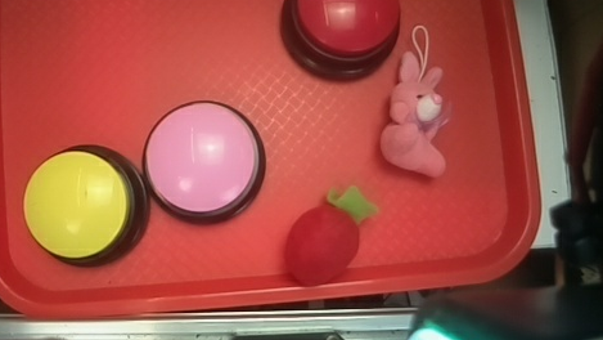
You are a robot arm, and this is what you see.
Tell me the distance between the camera and the yellow button at [76, 204].
(1) 290 mm
(2) 527 mm
(3) 160 mm
=> 1
How far from the red button at [343, 13] is the red tray at [4, 53]?
(1) 471 mm
(2) 270 mm
=> 2
please estimate depth for the small pink plush animal
(1) 289 mm
(2) 1024 mm
(3) 544 mm
=> 1
How much is the width of the red strawberry plush?
(1) 45 mm
(2) 29 mm
=> 1
